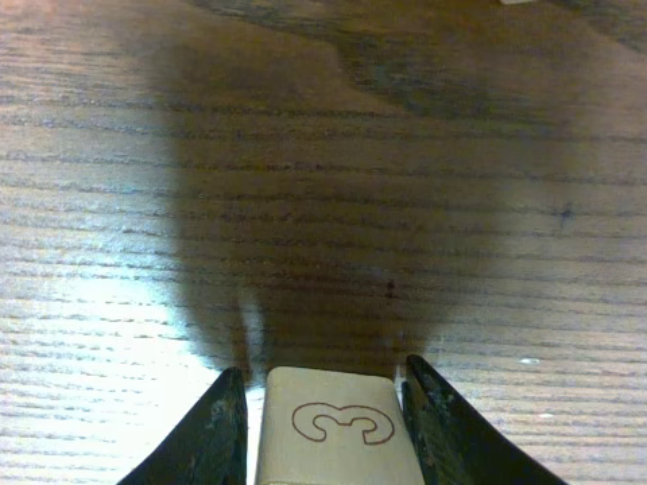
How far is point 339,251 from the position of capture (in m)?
0.090

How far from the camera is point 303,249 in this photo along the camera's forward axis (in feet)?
0.293

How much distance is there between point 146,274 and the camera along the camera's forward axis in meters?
0.090

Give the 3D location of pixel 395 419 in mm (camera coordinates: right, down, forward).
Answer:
(14, 35, 88)

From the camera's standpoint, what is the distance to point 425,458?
82mm

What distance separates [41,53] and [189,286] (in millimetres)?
50

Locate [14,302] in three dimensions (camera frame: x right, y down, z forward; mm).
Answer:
(-66, 13, 90)

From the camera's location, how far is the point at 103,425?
0.103 metres

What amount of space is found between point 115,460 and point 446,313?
8.8 centimetres

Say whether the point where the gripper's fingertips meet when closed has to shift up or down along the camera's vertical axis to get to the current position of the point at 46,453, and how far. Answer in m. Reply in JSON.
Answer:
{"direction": "down", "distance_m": 0.017}

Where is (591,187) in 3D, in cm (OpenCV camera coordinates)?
(5.3, -1.1, 8.8)

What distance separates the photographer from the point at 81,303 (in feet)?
0.299

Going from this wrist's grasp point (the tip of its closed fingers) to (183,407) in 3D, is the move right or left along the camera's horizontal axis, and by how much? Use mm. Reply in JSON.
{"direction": "left", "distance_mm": 30}

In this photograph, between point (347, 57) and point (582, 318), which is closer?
point (347, 57)

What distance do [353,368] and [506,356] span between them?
0.035 meters

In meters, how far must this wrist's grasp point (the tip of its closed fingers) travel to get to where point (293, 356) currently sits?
0.010

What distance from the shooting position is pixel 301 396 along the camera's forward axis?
90 mm

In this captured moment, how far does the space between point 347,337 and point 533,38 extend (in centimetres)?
6.8

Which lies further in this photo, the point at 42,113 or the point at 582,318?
the point at 582,318

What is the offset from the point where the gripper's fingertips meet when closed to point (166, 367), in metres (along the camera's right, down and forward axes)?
(-0.033, -0.006, 0.003)

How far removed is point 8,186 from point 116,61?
33 mm

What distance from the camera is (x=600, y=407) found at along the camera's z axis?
10.7cm

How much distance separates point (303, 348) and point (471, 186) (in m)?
0.049

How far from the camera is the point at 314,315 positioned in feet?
0.311
